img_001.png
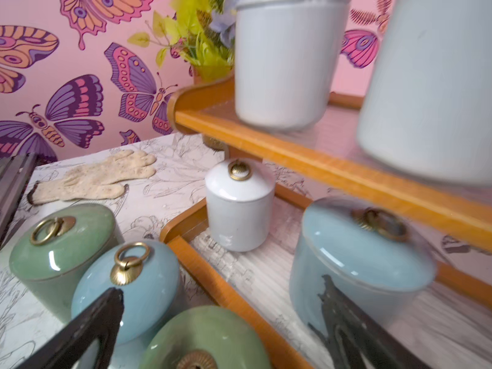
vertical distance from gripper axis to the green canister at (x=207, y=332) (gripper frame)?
Down: 3.9 cm

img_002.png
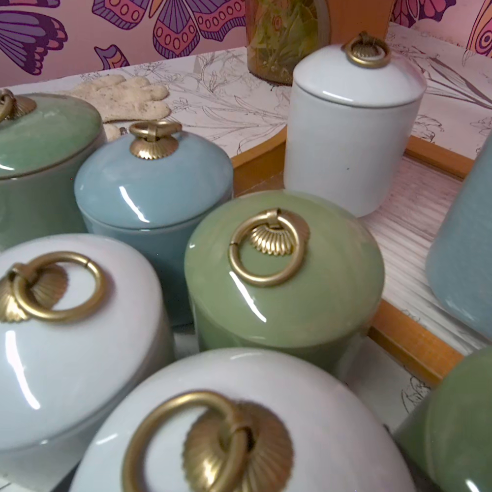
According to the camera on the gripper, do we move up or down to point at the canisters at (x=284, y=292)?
Up

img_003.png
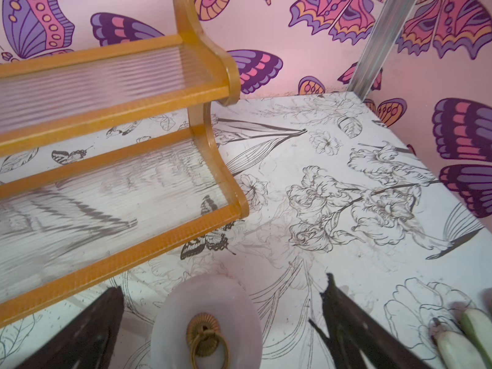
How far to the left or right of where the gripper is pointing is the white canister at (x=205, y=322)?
Left: 1.1 cm

